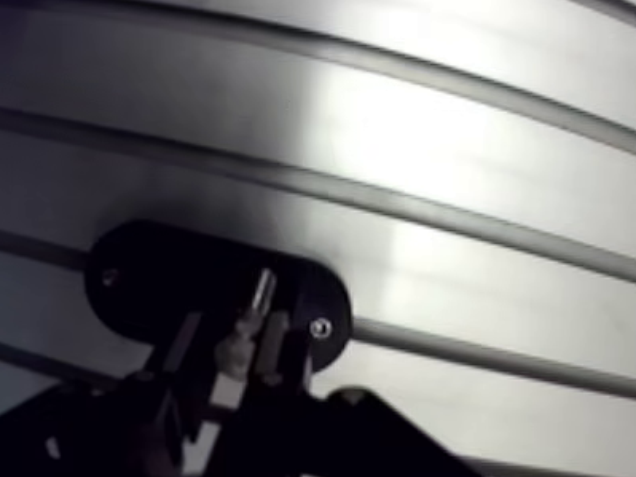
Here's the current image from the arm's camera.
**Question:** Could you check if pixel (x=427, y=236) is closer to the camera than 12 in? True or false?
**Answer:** true

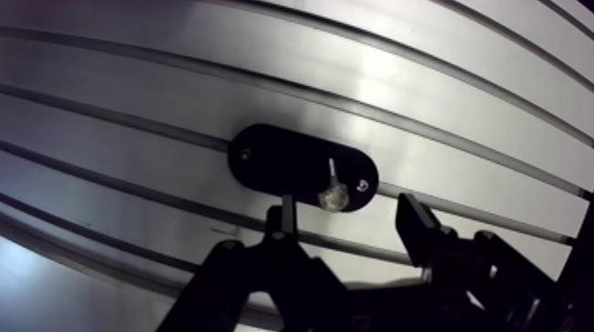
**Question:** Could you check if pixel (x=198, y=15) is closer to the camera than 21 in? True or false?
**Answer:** true

